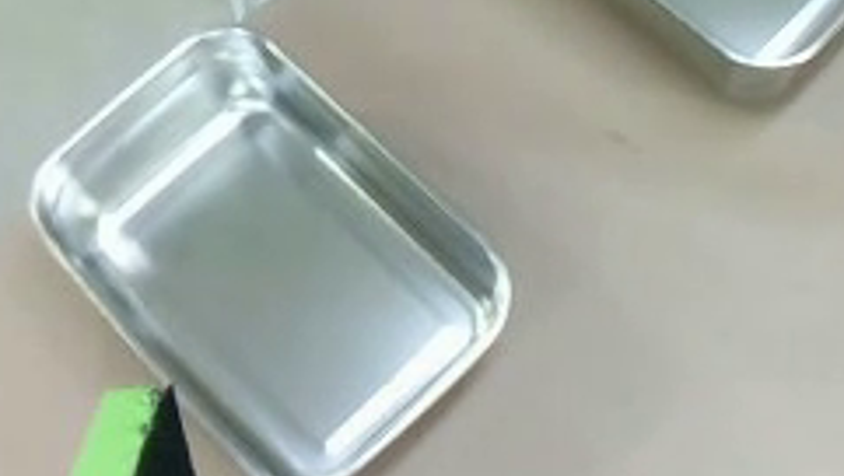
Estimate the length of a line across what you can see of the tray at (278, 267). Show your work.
Real size ≈ 13.0 cm
Edge pixels: (149, 366), (382, 150)
Apparent size = √((382 - 149)² + (366 - 150)²) = 318 px
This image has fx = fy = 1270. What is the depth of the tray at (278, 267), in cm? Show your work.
Depth = focal length · real size / apparent size = 1270 · 13.0 / 318 = 51.9 cm
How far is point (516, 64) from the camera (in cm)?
58.6
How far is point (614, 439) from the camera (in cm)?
50.6
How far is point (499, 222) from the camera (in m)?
0.552
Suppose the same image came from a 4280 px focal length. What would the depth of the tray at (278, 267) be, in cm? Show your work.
Depth = focal length · real size / apparent size = 4280 · 13.0 / 318 = 175.0 cm
